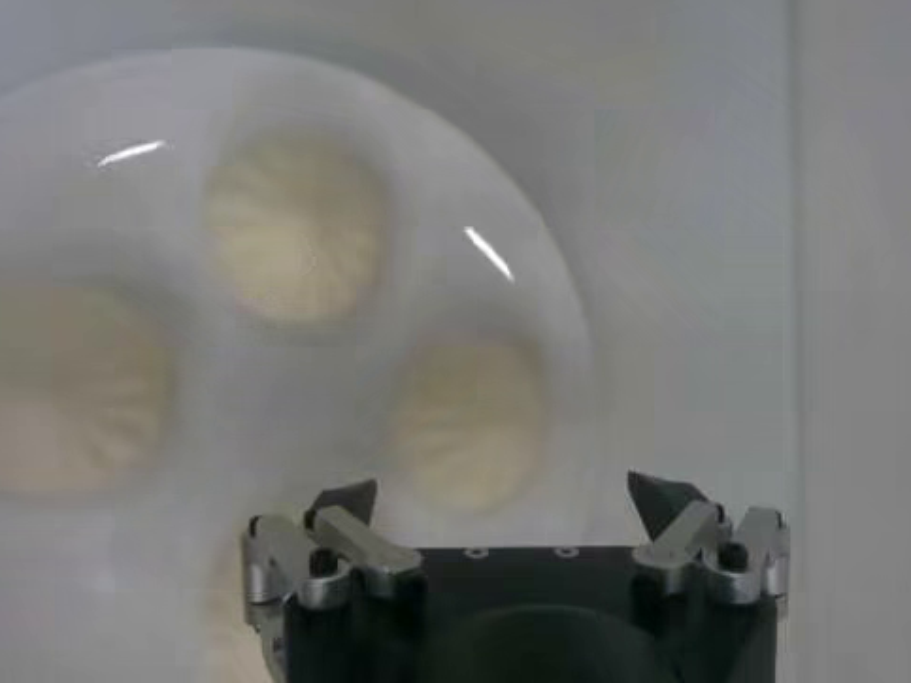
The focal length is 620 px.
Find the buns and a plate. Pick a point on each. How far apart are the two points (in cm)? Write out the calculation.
Buns: at (297, 225), depth ≈ 28.3 cm
Plate: at (40, 553), depth ≈ 23.9 cm
Difference in the image plane ≈ 16.2 cm
Depth difference = 28.3 − 23.9 = 4.4 cm
Distance = √(difference in the image plane² + depth difference²) = √(16.2² + 4.4²) = 16.8 cm
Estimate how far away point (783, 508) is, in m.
0.398
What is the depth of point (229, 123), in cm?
26.4
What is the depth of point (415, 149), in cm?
29.1
